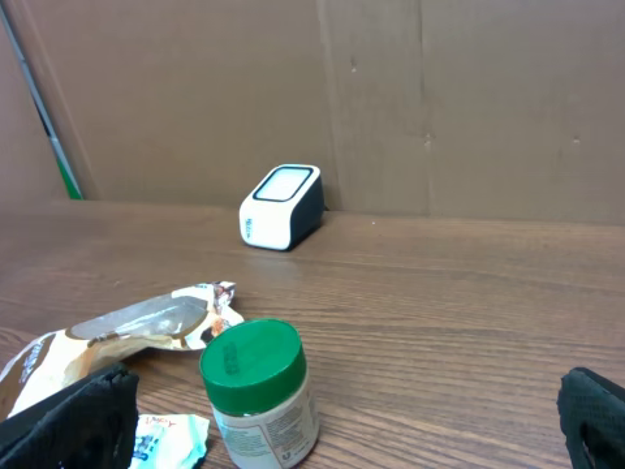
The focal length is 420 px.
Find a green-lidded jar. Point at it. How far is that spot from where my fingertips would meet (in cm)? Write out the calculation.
Where the fingertips would meet: at (357, 388), depth ~ 9.5 cm
Green-lidded jar: at (253, 360), depth ~ 26.6 cm
Forward = object depth - fingertip depth = 26.6 - 9.5 = 17.1 cm
Right of the fingertips ~ -6.6 cm
Down from the fingertips ~ 4.6 cm
Distance = sqrt(forward**2 + right**2 + down**2) = sqrt(17.1**2 + (-6.6)**2 + 4.6**2) = 18.9 cm
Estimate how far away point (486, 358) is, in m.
0.362
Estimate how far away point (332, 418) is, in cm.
32.1
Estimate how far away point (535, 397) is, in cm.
31.7
